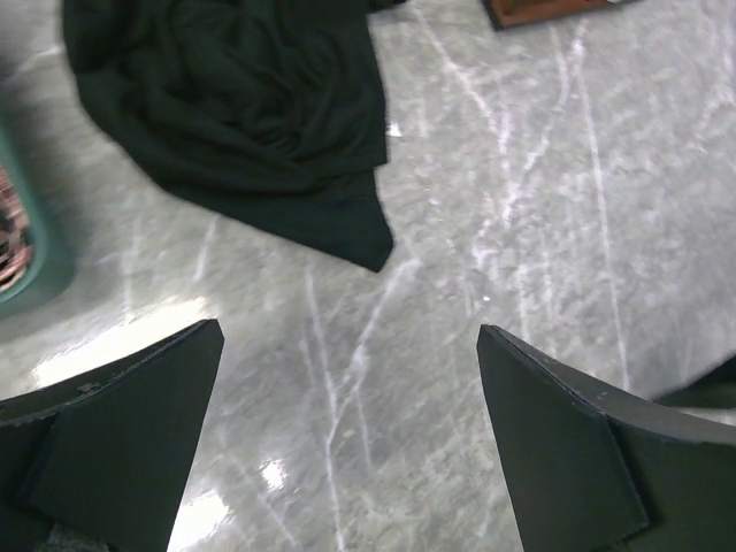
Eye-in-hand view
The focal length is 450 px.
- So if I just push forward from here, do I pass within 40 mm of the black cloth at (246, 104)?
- no
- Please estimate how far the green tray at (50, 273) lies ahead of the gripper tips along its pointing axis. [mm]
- 67 mm
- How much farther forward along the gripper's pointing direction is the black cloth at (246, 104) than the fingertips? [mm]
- 199 mm
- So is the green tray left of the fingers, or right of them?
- left
